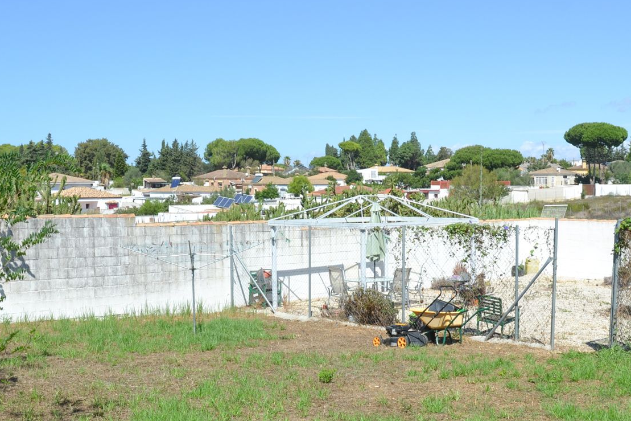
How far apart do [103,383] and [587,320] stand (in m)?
10.1

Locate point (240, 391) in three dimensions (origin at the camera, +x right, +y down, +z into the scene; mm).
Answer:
(-862, 2072, 8512)

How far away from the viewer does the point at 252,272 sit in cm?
1683

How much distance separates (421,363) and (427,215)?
23.2ft

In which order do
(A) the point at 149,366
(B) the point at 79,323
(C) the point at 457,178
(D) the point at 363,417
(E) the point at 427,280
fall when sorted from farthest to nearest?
(C) the point at 457,178, (E) the point at 427,280, (B) the point at 79,323, (A) the point at 149,366, (D) the point at 363,417

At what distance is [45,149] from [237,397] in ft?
11.5

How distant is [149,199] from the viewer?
5750 centimetres

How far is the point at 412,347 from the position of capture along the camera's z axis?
38.1 ft

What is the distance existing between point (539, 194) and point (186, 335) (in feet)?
180

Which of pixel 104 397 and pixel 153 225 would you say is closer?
pixel 104 397

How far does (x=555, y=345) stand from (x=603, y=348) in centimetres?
106

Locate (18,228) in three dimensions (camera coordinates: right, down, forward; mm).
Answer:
(-5644, 343, 14276)

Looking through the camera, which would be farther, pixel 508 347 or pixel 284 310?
pixel 284 310

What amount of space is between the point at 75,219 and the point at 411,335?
7.00m

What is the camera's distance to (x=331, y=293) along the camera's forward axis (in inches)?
660

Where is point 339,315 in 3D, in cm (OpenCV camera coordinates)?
(50, 214, 1510)

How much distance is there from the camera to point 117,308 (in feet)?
49.4

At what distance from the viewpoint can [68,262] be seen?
1455 cm

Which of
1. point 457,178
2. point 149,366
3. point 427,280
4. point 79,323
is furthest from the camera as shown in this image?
point 457,178

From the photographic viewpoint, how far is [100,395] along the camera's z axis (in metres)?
8.40

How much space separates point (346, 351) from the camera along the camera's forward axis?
449 inches

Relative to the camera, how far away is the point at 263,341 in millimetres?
12131

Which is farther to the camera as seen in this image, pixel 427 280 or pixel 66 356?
pixel 427 280
